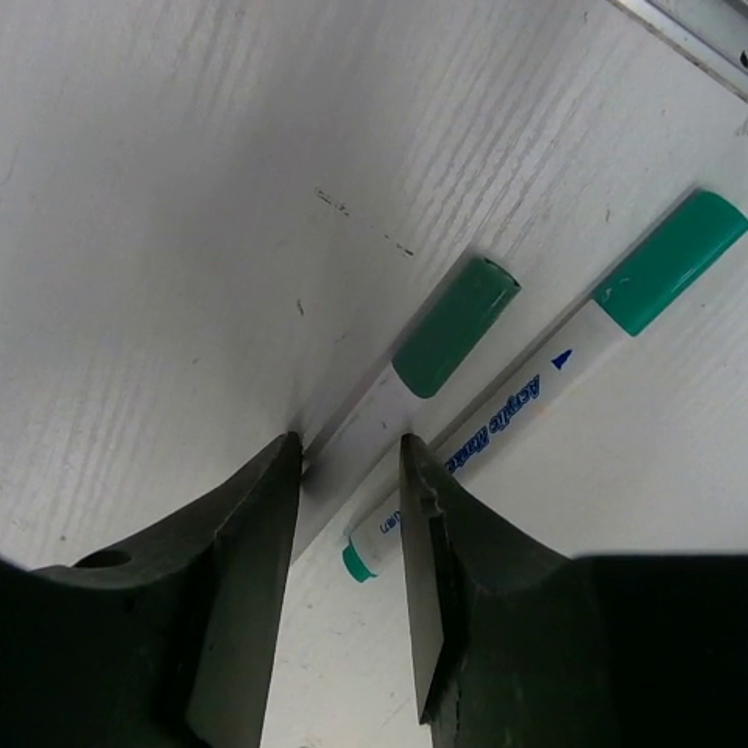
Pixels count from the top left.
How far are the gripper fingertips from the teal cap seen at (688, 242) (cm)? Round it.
9 centimeters
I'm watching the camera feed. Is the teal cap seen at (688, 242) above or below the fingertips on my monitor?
above
